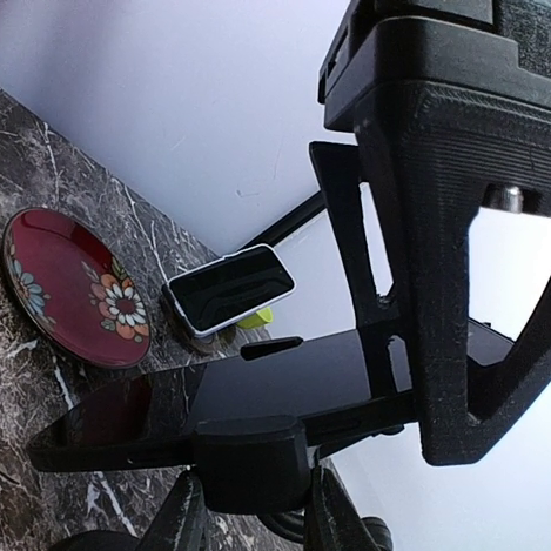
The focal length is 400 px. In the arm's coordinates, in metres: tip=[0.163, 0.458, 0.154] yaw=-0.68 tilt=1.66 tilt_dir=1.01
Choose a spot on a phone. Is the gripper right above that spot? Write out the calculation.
Phone: at (216, 294)
Where the gripper would land: (256, 487)
Gap right in the picture ≈ 0.027 m, ignoring height (the point only appears left of the landing spot because of the viewpoint)
Gap up in the picture ≈ 0.355 m
Picture right, in the arm's axes = (cos(yaw), sin(yaw)) = (cos(-0.68), sin(-0.68)) = (0.778, -0.629)
Picture up, in the arm's axes = (-sin(yaw), cos(yaw)) = (0.629, 0.778)
Move = gap right · picture right + gap up · picture up = 0.027 · (0.778, -0.629) + 0.355 · (0.629, 0.778) = (0.244, 0.259) m
Target = tip + move = (0.163, 0.458) + (0.244, 0.259) = (0.407, 0.717) m
Length of the move = √(0.244² + 0.259²) = 0.356 m
Lined up (within 0.02 m)? 0.356 ≥ 0.02, so no
